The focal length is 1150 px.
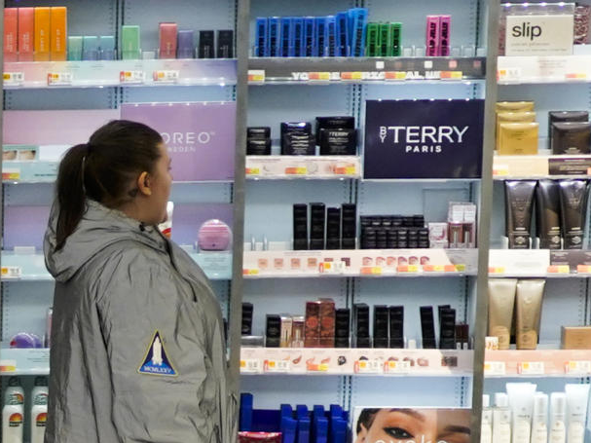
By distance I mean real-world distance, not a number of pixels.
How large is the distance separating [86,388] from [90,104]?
8.17ft

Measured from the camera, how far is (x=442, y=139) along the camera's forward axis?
4554 mm

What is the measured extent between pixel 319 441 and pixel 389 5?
1.83 metres

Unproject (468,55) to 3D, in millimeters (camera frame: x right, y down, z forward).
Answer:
(680, -654, 4566)

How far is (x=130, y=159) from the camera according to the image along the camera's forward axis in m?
2.63

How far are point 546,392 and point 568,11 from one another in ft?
5.29

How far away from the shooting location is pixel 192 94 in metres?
4.83

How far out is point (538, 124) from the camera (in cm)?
486

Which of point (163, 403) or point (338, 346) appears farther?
point (338, 346)

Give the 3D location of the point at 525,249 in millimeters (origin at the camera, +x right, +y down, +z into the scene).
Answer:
(903, 111, 4572)

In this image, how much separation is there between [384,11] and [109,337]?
108 inches

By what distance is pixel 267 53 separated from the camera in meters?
4.46

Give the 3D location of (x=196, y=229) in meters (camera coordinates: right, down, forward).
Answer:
(-0.40, 0.03, 4.66)

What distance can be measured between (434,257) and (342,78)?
2.57 feet

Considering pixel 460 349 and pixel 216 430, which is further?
pixel 460 349

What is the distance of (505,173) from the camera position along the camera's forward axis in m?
4.54

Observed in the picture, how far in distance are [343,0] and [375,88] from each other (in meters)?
0.39

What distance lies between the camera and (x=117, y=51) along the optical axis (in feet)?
15.9

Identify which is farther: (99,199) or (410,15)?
(410,15)

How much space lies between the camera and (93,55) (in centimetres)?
453

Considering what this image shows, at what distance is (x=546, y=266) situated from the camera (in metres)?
4.55
